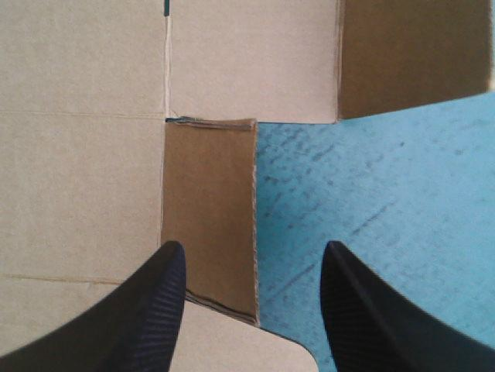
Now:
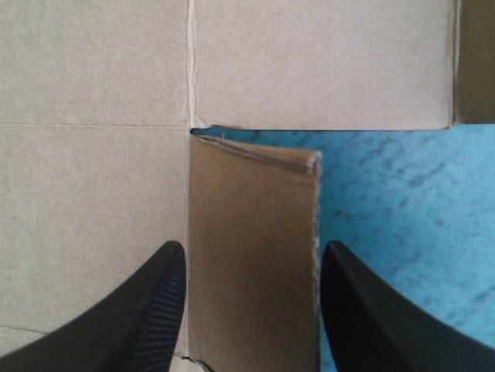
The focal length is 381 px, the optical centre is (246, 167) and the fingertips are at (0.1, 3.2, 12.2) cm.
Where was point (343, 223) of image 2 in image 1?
[270, 186]
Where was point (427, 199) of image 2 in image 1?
[323, 168]
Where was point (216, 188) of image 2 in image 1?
[187, 154]
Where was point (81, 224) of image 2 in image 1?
[75, 189]
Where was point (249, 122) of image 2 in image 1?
[208, 115]
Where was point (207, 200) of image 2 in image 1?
[180, 164]
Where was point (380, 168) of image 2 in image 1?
[295, 148]
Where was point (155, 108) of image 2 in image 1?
[140, 102]
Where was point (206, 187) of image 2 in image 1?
[179, 156]
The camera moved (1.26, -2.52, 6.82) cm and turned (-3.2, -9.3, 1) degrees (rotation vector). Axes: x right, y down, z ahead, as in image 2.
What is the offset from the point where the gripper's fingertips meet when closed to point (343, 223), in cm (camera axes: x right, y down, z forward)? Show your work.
In image 1: (270, 186)
Lens distortion: small
With the camera's turn undone = (270, 186) rotated by (3.2, 9.3, -1) degrees = (333, 164)
Shift in y = 164 − 223 = -59 px
Pixels from centre = 164 − 167 = -3 px
Depth = (focal length × move down − pixels from centre × move ahead) / shift = (381 × (-2.52) − (-3) × 6.82) / (-59) = (-960.12 − (-20.46)) / (-59) = -939.66 / (-59) = 15.9 cm
Right of the camera = (x − centre x) × depth / focal length = (343 − 246) × 15.9 / 381 = 4.0 cm
Down from the camera = (y − centre y) × depth / focal length = (223 − 167) × 15.9 / 381 = 2.3 cm
Offset = (right, down, depth) − fingertips = (4.0, 2.3, 15.9) − (0.1, 3.2, 12.2) = (3.9, -0.9, 3.7) cm
If I closed now, would that point be between the fingertips? no
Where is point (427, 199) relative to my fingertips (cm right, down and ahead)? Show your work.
In image 1: (323, 168)
Lens distortion: small
With the camera's turn undone = (323, 168) rotated by (3.2, 9.3, -1) degrees = (390, 144)
Shift in y = 144 − 199 = -55 px
Pixels from centre = 144 − 167 = -23 px
Depth = (focal length × move down − pixels from centre × move ahead) / shift = (381 × (-2.52) − (-23) × 6.82) / (-55) = (-960.12 − (-156.86)) / (-55) = -803.26 / (-55) = 14.6 cm
Right of the camera = (x − centre x) × depth / focal length = (427 − 246) × 14.6 / 381 = 6.9 cm
Down from the camera = (y − centre y) × depth / focal length = (199 − 167) × 14.6 / 381 = 1.2 cm
Offset = (right, down, depth) − fingertips = (6.9, 1.2, 14.6) − (0.1, 3.2, 12.2) = (6.8, -2.0, 2.4) cm
If I closed now, would that point be between the fingertips? no
